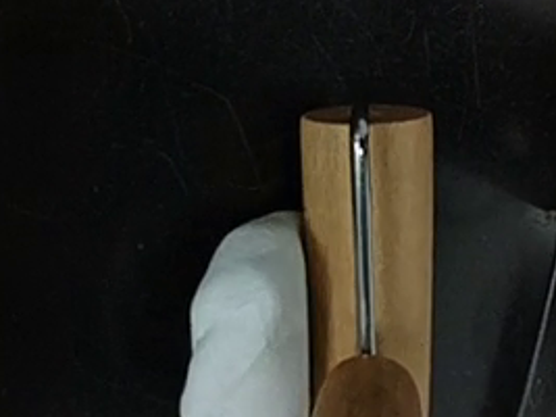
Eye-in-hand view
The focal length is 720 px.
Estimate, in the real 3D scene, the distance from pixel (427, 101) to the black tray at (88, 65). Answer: 9.8 centimeters
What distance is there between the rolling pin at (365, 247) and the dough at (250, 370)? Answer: 3.8 centimeters
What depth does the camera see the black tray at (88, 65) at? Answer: 14.8 centimeters
